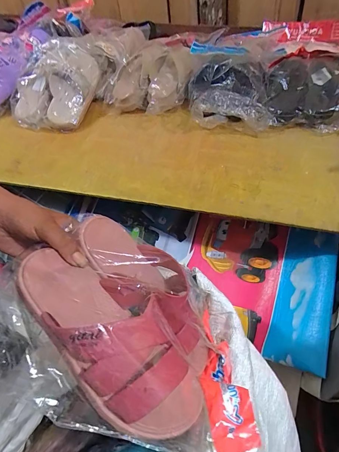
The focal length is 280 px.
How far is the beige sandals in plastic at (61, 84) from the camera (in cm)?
69.8
